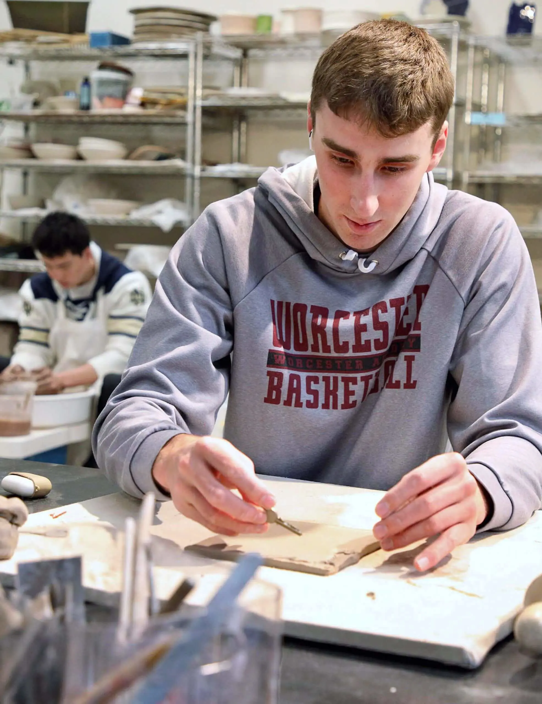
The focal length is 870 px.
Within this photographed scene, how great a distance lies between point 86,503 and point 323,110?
581 millimetres

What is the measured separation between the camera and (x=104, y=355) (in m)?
3.41

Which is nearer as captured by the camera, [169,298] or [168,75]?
[169,298]

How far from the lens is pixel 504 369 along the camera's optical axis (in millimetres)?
1162

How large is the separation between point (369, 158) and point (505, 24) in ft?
11.1

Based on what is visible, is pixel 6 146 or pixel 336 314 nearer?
pixel 336 314

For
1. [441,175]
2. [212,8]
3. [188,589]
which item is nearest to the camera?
[188,589]

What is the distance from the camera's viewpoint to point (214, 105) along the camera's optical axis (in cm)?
417

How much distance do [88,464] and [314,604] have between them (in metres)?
2.34

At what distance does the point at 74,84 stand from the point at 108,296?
5.62 ft

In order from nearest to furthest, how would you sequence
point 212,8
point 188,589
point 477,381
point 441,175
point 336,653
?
point 188,589 < point 336,653 < point 477,381 < point 441,175 < point 212,8

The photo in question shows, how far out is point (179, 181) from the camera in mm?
4613

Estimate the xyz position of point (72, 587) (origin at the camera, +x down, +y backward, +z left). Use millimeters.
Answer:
(122, -448, 103)

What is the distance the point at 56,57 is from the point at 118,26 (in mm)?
410

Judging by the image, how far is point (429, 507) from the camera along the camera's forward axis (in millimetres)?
849

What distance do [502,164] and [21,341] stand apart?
2206mm

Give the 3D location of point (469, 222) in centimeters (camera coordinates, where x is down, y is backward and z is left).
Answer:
(-19, -128, -29)

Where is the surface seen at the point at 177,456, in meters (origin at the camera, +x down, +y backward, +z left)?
(0.11, -0.94, 0.10)

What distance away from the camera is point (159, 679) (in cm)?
36

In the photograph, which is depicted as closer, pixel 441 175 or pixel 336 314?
pixel 336 314

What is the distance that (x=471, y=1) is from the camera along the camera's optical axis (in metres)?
4.07

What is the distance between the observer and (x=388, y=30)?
115 centimetres

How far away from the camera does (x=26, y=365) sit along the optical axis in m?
3.51
